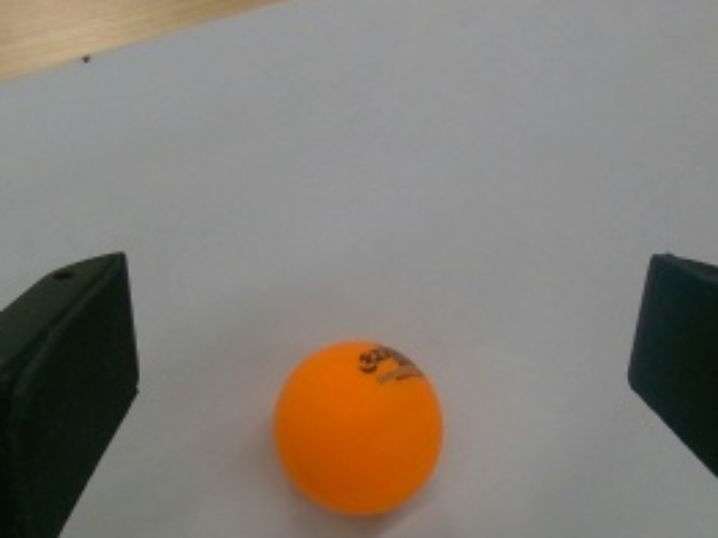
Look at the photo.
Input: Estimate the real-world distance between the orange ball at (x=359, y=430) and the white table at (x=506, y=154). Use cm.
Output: 13.9 centimetres
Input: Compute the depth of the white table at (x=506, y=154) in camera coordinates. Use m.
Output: 0.224 metres
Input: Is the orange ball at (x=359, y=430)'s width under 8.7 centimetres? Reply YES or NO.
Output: YES
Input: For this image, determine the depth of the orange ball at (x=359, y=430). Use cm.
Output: 12.7 centimetres
